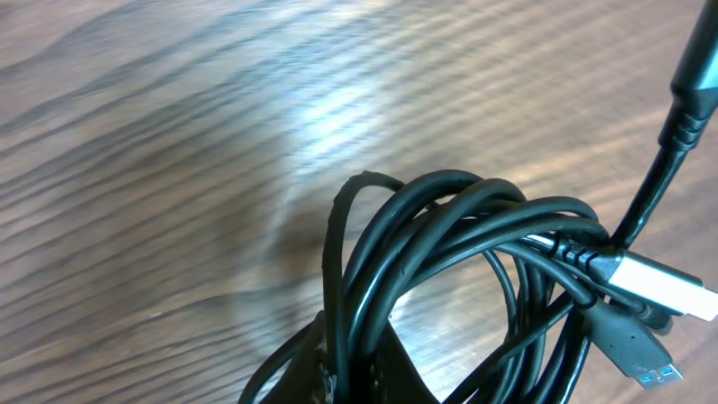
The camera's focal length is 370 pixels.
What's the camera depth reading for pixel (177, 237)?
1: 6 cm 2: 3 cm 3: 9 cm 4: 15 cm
4: 15 cm
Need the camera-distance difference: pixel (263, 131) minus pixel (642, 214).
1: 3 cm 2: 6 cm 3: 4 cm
2: 6 cm
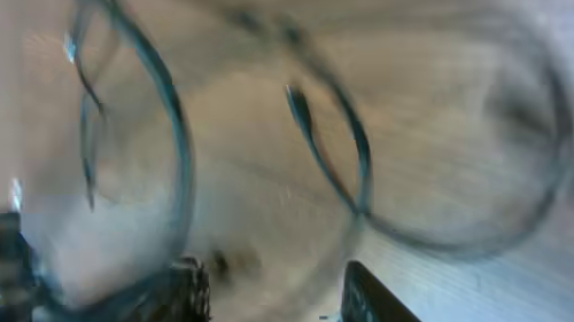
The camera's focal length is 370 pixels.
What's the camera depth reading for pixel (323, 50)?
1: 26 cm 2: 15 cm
1: 26 cm
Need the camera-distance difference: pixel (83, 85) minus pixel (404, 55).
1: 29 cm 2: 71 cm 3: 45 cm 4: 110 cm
1: 29 cm
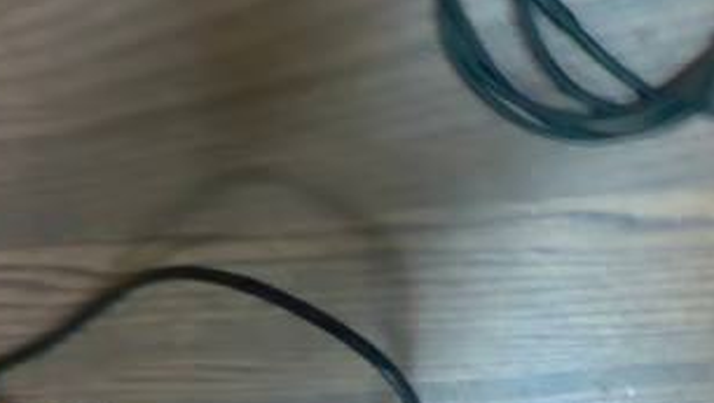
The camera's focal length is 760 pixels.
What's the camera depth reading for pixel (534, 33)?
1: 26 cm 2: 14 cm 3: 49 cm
1: 26 cm
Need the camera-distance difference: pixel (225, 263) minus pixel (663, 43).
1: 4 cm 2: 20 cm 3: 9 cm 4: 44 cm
1: 4 cm
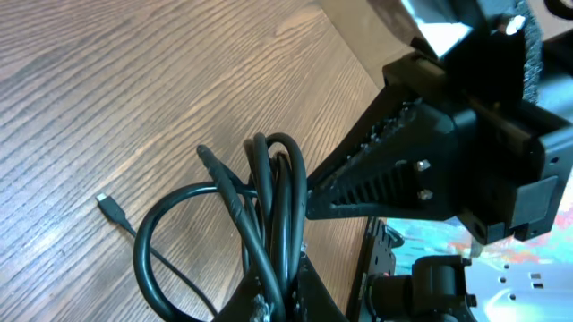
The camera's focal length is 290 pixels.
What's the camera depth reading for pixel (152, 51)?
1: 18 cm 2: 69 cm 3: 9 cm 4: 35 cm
4: 35 cm
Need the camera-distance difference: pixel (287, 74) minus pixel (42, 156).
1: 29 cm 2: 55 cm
1: 29 cm
